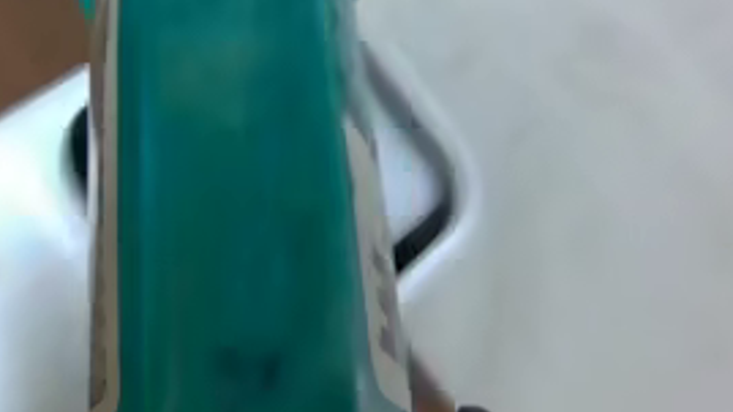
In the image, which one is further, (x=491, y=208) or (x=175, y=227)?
(x=491, y=208)

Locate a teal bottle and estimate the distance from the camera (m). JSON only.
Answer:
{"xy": [224, 102], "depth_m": 0.078}

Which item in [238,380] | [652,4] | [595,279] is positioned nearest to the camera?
[238,380]

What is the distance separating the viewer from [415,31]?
0.836 ft

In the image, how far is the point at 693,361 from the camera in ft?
0.860

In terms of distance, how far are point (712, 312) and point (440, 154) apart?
89 mm

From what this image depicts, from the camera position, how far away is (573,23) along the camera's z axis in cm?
23.6

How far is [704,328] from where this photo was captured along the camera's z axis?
25.6 cm

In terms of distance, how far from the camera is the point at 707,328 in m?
0.257

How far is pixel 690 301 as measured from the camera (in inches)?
10.04

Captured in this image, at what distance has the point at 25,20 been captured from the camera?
0.874ft

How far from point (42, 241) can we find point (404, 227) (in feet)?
0.266

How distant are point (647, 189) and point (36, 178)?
0.159m

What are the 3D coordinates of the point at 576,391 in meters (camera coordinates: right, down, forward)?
(0.062, 0.056, 0.283)

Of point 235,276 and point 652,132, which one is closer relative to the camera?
point 235,276

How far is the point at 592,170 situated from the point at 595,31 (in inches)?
1.51

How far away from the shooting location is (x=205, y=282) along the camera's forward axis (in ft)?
0.239

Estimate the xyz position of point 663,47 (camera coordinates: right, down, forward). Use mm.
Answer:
(72, -39, 230)
